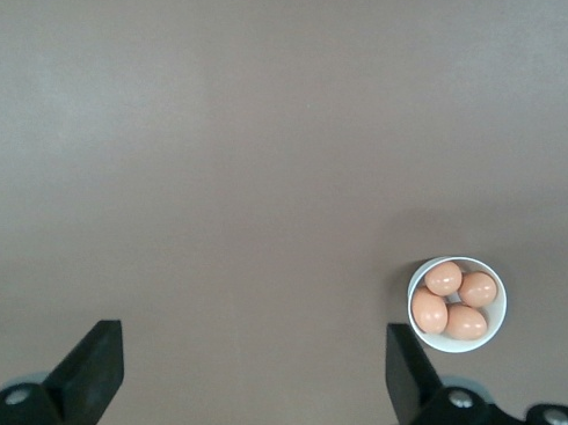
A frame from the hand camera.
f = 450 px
Is the egg near (428, 307) on the gripper's right or left side?
=> Right.
After a 80 centimetres push forward along its pointing axis, is the end effector still shy of the egg near (428, 307)? Reply YES or NO.
=> NO.
